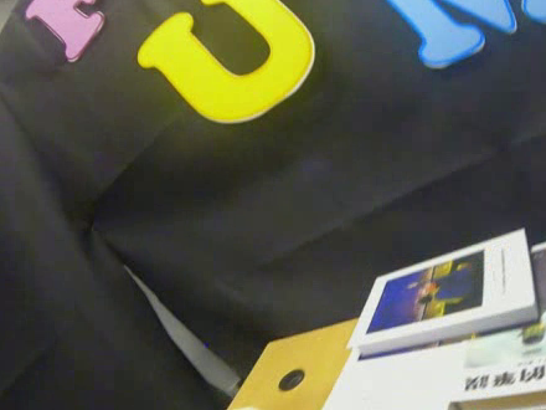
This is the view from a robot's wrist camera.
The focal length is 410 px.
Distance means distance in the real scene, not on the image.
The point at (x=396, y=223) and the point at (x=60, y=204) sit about 901 millimeters from each other.
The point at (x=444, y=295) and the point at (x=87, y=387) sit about 874 millimeters from each other.
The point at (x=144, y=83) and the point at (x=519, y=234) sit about 786 millimeters from each other.
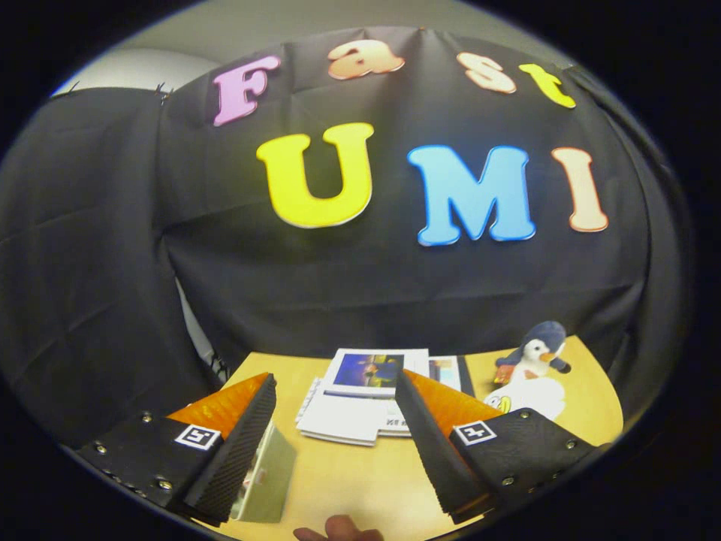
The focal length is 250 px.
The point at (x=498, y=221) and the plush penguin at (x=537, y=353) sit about 401 millimeters from each other.
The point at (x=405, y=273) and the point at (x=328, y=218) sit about 275 millimeters from each other.
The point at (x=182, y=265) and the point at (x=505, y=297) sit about 1137 millimeters from each other.
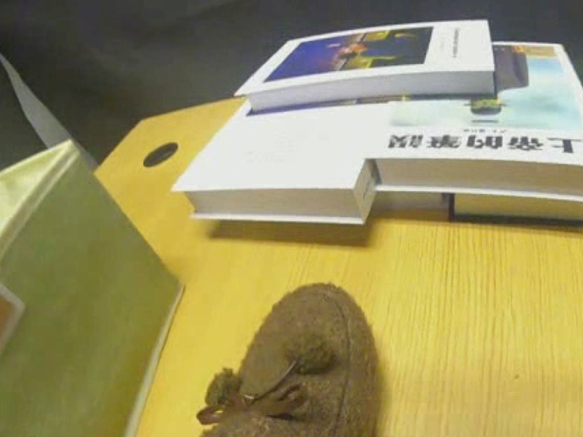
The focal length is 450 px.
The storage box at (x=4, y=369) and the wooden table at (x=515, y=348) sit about 301 millimeters from each other.
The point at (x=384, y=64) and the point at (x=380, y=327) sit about 258 millimeters from each other.
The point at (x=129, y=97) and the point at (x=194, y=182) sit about 554 millimeters from each other.
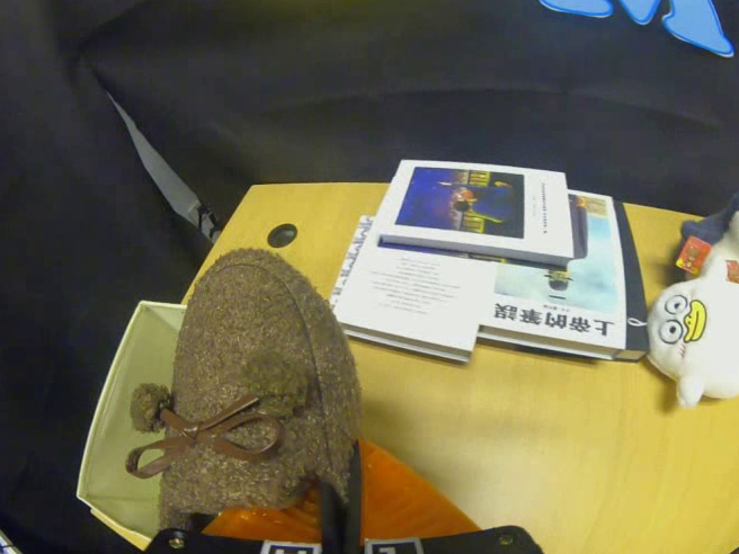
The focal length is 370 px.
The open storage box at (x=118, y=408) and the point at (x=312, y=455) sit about 342 millimeters from each other.
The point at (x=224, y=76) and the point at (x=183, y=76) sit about 106 millimeters from each other.
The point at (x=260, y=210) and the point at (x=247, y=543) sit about 709 millimeters from each other.
